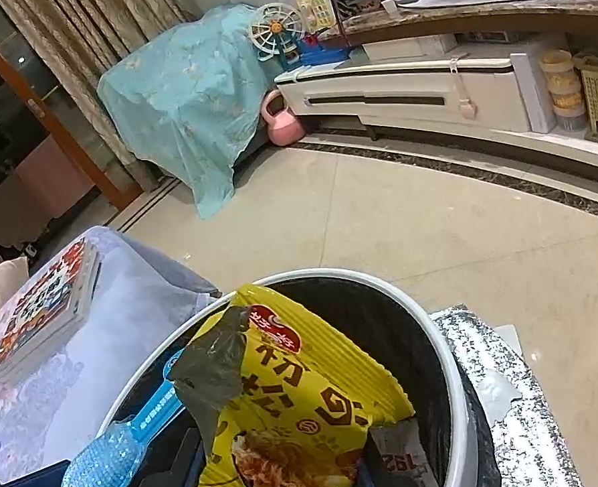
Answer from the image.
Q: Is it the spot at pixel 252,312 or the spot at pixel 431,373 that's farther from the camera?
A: the spot at pixel 431,373
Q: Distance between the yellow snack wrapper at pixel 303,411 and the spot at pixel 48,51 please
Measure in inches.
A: 106.7 in
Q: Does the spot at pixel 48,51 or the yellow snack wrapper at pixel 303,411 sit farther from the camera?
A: the spot at pixel 48,51
